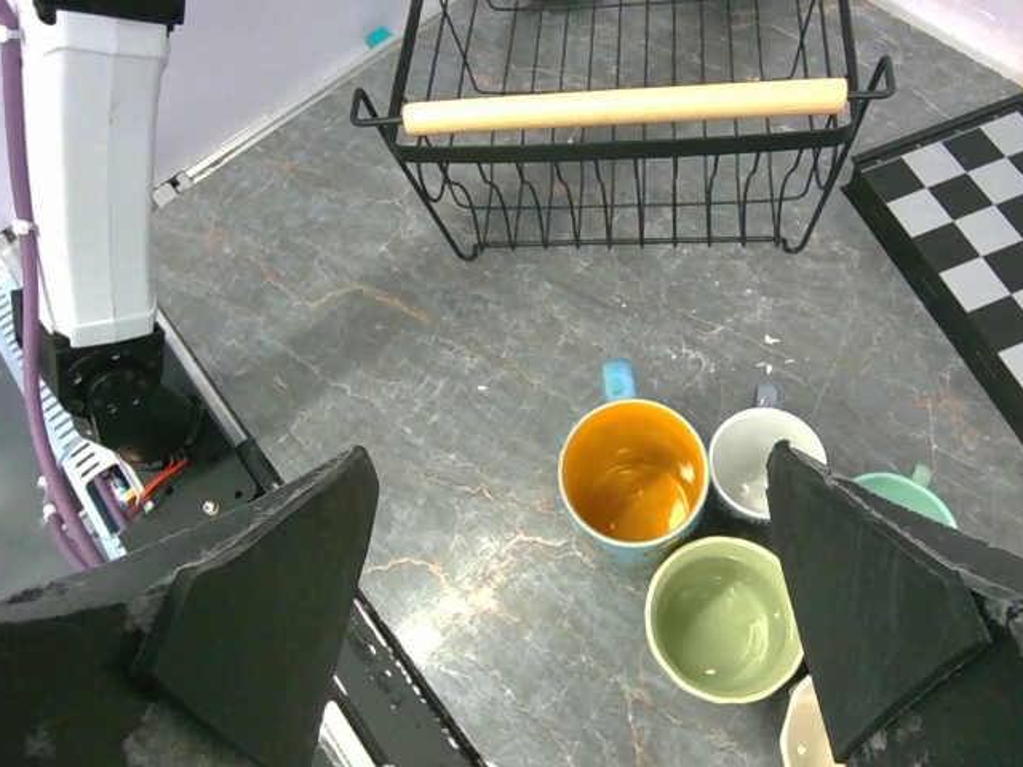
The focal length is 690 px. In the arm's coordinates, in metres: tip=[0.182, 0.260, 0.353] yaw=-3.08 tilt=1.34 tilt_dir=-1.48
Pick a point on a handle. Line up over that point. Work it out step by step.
Handle: pixel (780, 96)
Where the gripper would land: (628, 638)
Gap right in the picture: about 0.097 m
Gap up in the picture: about 0.255 m
Picture right, in the arm's axes = (cos(yaw), sin(yaw)) = (cos(-3.08), sin(-3.08)) = (-0.998, -0.062)
Picture up, in the arm's axes = (-sin(yaw), cos(yaw)) = (0.062, -0.998)
Move = gap right * picture right + gap up * picture up = 0.097 * (-0.998, -0.062) + 0.255 * (0.062, -0.998) = (-0.081, -0.261) m
Target = tip + move = (0.182, 0.260) + (-0.081, -0.261) = (0.101, -0.001) m
Length of the move = sqrt((-0.081)^2 + (-0.261)^2) = 0.273 m
Already lined up (within 0.02 m)? 0.273 >= 0.02, so no
